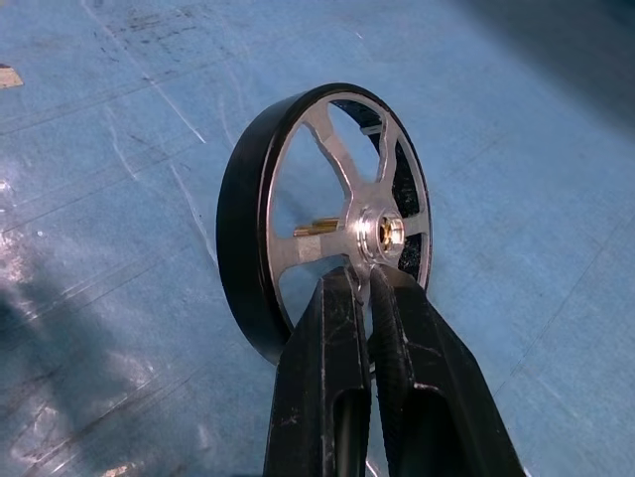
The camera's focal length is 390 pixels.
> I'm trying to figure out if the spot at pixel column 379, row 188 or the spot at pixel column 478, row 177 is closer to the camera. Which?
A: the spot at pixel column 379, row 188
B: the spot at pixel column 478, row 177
A
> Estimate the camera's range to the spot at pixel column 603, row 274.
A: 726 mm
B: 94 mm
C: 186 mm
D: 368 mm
C
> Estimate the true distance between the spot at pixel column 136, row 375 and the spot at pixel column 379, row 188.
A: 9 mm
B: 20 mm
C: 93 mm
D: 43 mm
C
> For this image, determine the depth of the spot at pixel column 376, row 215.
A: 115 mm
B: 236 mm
A
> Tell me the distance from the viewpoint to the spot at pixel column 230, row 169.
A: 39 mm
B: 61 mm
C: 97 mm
C
